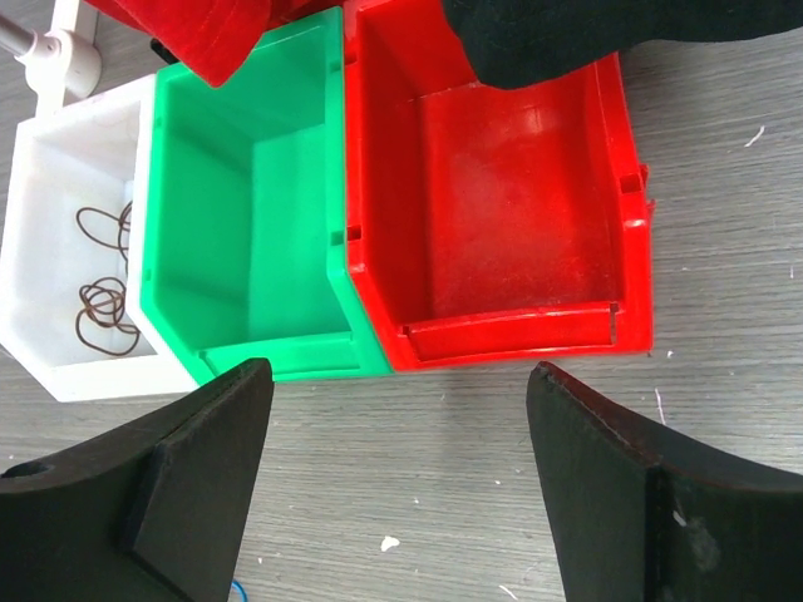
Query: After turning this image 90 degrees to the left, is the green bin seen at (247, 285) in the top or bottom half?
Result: bottom
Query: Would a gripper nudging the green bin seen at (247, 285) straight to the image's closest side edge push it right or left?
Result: left
